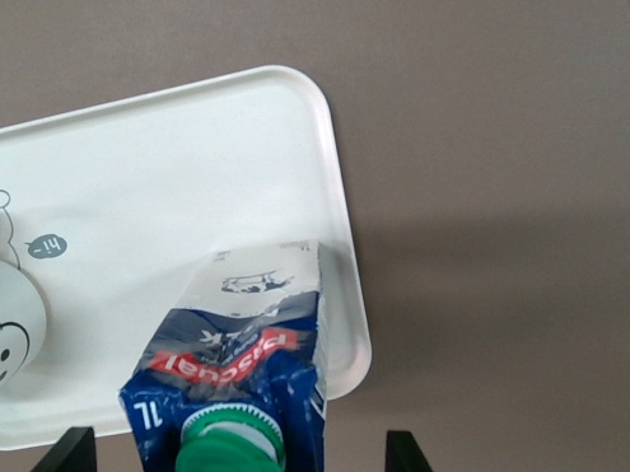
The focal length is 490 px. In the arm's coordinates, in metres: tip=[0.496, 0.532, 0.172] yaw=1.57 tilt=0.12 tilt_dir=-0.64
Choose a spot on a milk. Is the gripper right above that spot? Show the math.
Milk: at (237, 429)
Spot straight below the gripper: (245, 443)
Gap right in the picture ≈ 0.001 m
Gap up in the picture ≈ 0.018 m
Picture right, in the arm's axes = (cos(yaw), sin(yaw)) = (cos(1.57), sin(1.57)) = (0.001, 1.000)
Picture up, in the arm's axes = (-sin(yaw), cos(yaw)) = (-1.000, 0.001)
Move = gap right × picture right + gap up × picture up = 0.001 × (0.001, 1.000) + 0.018 × (-1.000, 0.001) = (-0.018, 0.001) m
New position = tip + move = (0.496, 0.532) + (-0.018, 0.001) = (0.478, 0.533) m
Distance to move = √((-0.018)² + 0.001²) = 0.018 m
Lined up (within 0.02 m)? 0.018 < 0.02, so yes
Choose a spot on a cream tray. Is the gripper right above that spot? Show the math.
Cream tray: at (187, 148)
Spot straight below the gripper: (245, 443)
Gap right in the picture ≈ -0.055 m
Gap up in the picture ≈ 0.100 m
Picture right, in the arm's axes = (cos(yaw), sin(yaw)) = (cos(1.57), sin(1.57)) = (0.001, 1.000)
Picture up, in the arm's axes = (-sin(yaw), cos(yaw)) = (-1.000, 0.001)
Move = gap right × picture right + gap up × picture up = -0.055 × (0.001, 1.000) + 0.100 × (-1.000, 0.001) = (-0.100, -0.055) m
New position = tip + move = (0.496, 0.532) + (-0.100, -0.055) = (0.396, 0.477) m
Distance to move = √((-0.100)² + (-0.055)²) = 0.114 m
Lined up (within 0.02 m)? 0.114 ≥ 0.02, so no
